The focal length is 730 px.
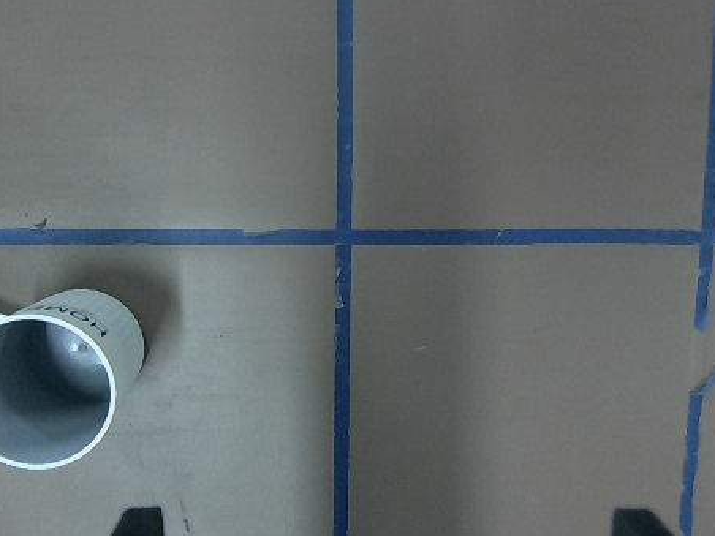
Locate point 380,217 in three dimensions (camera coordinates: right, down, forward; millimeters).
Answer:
(14, -32, 469)

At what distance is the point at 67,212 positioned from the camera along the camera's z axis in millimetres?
449

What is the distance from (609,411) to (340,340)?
0.620 feet

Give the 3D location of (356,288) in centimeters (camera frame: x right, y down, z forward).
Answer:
(-0.1, 1.3, 47.4)

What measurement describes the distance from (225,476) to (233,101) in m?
0.244

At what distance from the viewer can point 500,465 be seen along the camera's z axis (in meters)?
0.501

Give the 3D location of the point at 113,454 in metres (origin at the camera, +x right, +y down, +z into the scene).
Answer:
(-0.160, 0.122, 0.474)

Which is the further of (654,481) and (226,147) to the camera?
(654,481)

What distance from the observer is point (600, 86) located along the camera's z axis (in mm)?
472

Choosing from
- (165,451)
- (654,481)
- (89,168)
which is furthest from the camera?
(654,481)

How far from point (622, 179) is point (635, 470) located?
7.82 inches

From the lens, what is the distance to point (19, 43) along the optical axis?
433 mm

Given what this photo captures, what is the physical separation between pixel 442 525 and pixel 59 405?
0.867ft

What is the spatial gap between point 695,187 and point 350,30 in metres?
0.246

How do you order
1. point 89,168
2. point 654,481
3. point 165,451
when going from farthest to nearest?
point 654,481, point 165,451, point 89,168

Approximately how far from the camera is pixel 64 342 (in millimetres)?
459

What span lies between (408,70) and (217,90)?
119 mm

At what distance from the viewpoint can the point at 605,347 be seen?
19.54 inches

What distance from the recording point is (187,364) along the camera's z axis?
470mm

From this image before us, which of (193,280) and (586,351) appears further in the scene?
(586,351)

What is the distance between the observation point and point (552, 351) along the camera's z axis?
1.618 feet

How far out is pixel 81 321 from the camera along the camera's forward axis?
14.97 inches
